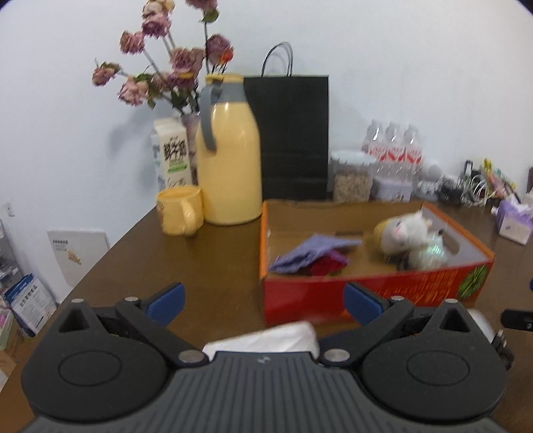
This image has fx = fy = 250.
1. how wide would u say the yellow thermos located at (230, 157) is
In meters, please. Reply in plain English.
The real width of the yellow thermos located at (230, 157) is roughly 0.133 meters.
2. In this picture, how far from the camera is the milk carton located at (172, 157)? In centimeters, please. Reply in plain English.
The distance between the lens and the milk carton located at (172, 157) is 54.6 centimeters.
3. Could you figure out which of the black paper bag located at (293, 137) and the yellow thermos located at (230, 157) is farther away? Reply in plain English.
Looking at the black paper bag located at (293, 137) and the yellow thermos located at (230, 157), the one further back is the black paper bag.
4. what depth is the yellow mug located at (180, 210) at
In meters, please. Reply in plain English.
The camera sees the yellow mug located at (180, 210) at a depth of 0.450 meters.
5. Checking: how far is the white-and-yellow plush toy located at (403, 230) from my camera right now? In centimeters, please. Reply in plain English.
The camera sees the white-and-yellow plush toy located at (403, 230) at a depth of 30.1 centimeters.
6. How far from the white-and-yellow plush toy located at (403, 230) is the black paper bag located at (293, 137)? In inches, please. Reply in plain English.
Measured in 3D, the distance from the black paper bag located at (293, 137) to the white-and-yellow plush toy located at (403, 230) is 14.7 inches.
